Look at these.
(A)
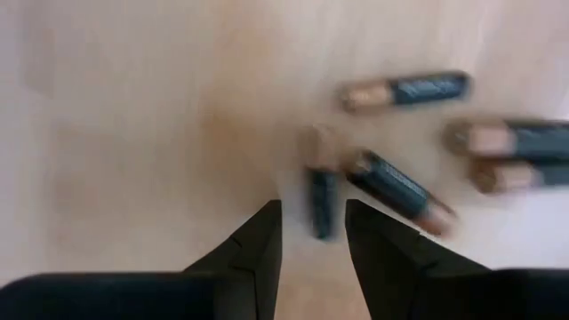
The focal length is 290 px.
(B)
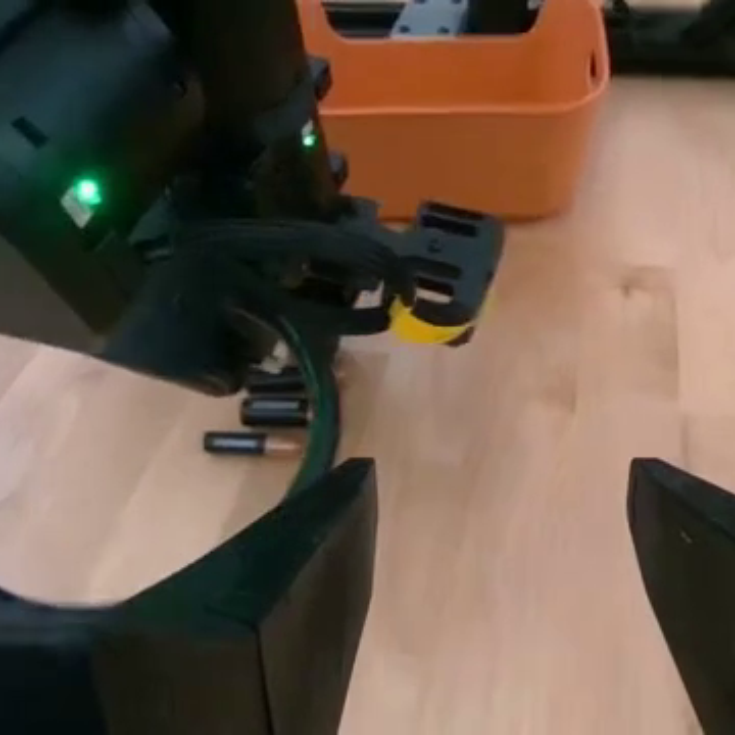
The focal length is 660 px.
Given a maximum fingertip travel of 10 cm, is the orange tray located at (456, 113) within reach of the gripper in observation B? nope
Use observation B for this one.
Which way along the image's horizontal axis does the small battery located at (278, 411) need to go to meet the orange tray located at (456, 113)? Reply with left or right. right
